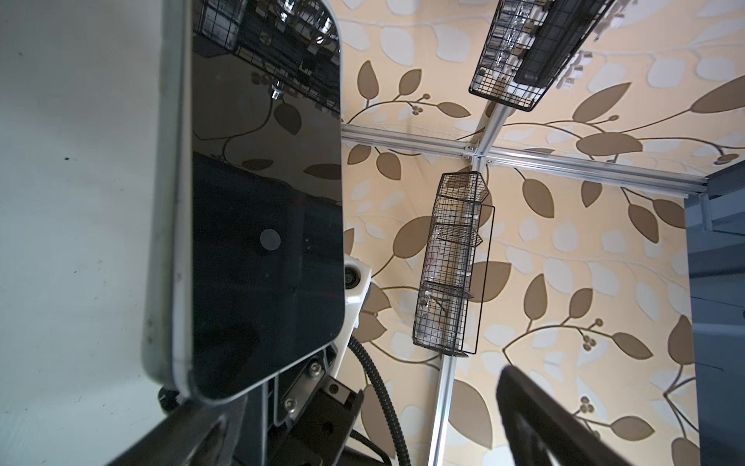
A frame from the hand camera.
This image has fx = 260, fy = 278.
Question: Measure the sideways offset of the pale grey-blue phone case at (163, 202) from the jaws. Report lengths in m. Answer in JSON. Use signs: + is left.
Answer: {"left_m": 0.052}

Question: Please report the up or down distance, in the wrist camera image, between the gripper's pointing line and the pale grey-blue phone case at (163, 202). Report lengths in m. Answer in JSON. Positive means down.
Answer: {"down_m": -0.065}

